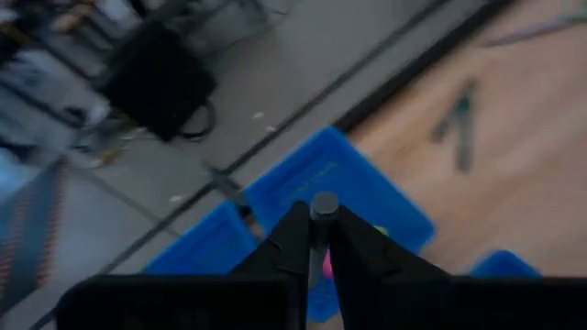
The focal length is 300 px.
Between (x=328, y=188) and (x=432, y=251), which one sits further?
(x=328, y=188)

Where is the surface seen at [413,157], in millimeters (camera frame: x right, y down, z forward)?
(124, -11, 313)

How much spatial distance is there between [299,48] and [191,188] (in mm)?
1189

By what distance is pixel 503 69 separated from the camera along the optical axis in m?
0.318

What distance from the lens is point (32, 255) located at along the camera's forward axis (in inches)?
87.33

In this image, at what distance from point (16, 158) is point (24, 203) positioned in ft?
3.241

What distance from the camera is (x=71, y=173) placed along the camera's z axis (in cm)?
264.8

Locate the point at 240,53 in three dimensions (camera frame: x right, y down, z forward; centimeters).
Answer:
(-43.8, -91.5, 237.5)

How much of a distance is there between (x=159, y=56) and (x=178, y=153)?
0.633 metres

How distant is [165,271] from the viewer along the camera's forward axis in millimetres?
325

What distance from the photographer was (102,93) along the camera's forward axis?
169.9cm

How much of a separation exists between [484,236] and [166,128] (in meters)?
2.095

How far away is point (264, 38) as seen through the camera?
232.8cm

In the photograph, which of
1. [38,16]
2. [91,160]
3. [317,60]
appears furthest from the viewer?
[91,160]

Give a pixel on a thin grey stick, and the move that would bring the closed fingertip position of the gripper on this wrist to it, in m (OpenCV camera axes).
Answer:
(322, 210), offset (-0.002, -0.006, -0.020)

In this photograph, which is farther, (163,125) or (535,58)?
(163,125)

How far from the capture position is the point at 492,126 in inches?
11.45

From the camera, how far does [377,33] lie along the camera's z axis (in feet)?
5.805
